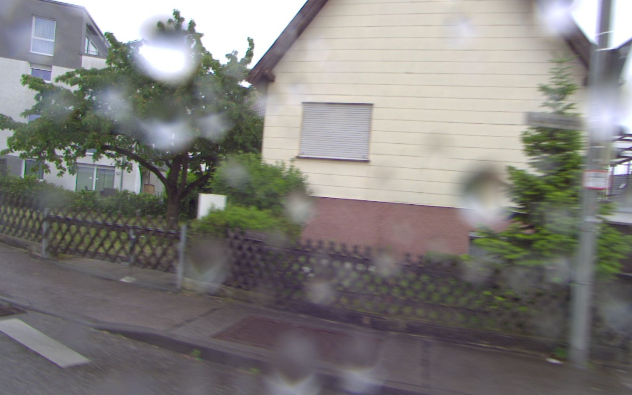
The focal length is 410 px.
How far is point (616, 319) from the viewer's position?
4.59 m

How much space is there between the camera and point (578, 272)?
453 cm

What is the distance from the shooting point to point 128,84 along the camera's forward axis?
1189 centimetres

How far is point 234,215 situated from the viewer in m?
5.95

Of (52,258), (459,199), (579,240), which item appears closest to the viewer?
(579,240)

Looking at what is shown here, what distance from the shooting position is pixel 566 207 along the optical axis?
5.32 m

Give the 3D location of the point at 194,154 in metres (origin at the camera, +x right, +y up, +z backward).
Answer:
(-3.86, 1.30, -13.35)

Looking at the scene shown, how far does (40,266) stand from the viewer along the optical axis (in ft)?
22.8

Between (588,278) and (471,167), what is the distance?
4657mm

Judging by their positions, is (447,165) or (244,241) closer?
(244,241)

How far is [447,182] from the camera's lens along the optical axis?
8953mm

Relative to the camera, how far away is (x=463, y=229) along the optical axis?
876cm

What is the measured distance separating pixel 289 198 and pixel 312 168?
8.49 ft

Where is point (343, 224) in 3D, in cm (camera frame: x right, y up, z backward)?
(65, -60, -956)

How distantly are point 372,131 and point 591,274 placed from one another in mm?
5826

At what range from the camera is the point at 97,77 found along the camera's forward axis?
11.4 meters

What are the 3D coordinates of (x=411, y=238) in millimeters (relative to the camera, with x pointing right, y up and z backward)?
(2136, -879, -9054)

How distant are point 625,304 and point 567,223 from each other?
1109 mm

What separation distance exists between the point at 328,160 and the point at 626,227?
6459 millimetres

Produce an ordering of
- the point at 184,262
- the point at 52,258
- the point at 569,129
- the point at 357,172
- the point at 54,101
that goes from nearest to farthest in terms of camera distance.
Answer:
1. the point at 569,129
2. the point at 184,262
3. the point at 52,258
4. the point at 357,172
5. the point at 54,101

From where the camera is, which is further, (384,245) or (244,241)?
(384,245)

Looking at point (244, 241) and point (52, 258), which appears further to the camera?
point (52, 258)

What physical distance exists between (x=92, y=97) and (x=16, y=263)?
18.7 ft
